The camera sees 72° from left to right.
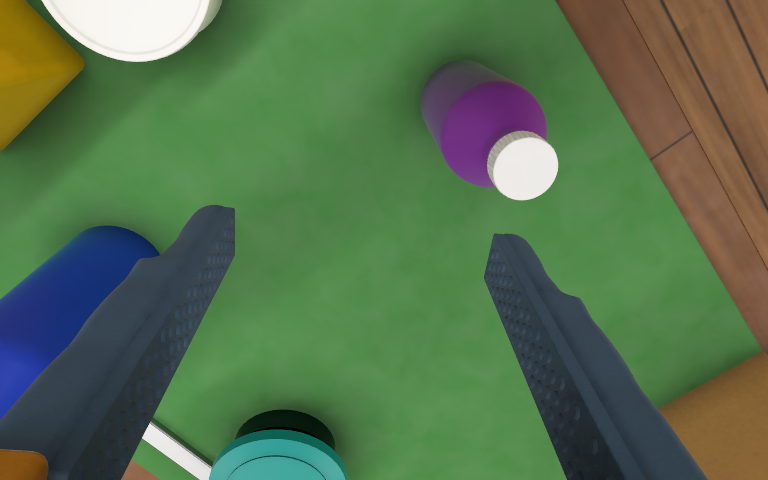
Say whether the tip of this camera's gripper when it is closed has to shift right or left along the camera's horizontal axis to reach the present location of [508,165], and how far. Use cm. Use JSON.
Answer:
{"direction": "right", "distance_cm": 7.7}

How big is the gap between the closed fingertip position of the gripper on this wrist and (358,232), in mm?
378

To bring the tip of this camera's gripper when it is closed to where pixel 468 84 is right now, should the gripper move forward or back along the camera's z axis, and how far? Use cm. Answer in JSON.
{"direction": "forward", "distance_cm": 20.2}

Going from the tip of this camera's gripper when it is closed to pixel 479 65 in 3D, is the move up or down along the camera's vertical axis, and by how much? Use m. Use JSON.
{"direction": "up", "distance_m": 0.149}

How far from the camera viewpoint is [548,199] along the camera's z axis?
0.539 meters

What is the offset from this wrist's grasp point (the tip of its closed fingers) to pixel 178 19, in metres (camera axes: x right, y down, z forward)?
(-0.142, -0.161, 0.211)

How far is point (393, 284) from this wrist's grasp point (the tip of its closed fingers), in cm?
40.8

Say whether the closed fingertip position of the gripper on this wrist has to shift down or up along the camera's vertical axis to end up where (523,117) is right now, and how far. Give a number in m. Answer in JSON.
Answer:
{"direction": "up", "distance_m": 0.080}

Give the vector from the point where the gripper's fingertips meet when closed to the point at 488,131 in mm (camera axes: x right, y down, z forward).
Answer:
(72, -70, 163)

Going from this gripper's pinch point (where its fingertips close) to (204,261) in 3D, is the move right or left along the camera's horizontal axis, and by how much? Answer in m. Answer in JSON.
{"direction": "left", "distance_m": 0.039}

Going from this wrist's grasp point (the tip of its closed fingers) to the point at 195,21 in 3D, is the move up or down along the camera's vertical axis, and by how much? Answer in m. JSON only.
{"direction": "up", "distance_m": 0.159}

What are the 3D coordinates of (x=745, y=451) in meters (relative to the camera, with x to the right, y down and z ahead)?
(0.390, 0.228, 0.565)

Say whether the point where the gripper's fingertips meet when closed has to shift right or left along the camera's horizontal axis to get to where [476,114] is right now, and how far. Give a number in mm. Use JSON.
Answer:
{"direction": "right", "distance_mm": 67}

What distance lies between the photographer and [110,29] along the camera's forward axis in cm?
38.0

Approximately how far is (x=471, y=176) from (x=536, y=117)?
0.188 ft

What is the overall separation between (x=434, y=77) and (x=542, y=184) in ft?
0.659

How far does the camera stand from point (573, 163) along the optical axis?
20.62 inches

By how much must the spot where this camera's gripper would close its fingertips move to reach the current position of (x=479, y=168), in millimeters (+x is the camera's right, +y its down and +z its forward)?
(69, -48, 178)

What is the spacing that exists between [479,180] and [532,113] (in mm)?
56

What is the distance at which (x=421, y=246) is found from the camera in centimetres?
55.5
